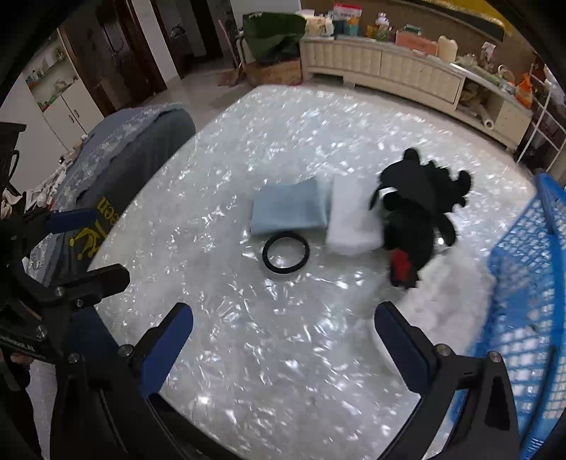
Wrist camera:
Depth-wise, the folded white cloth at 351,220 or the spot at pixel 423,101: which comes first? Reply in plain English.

Pretty sure it's the folded white cloth at 351,220.

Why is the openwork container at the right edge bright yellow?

It isn't yellow; the container is blue.

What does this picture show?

A robot's or hand-held gripper's view of a shiny, patterned table with a few cloths, a dark ring and a black plush-looking item on it, in a cluttered room.

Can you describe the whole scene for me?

A table with a shiny, patterned covering holds several pale cloths, a thin dark ring and a black soft-looking item with a touch of red. A blue openwork container stands at the right edge, and black gripper parts reach in from the sides and bottom. Behind the table are a long pale cabinet with assorted items on top and a dark covered seat or chair.

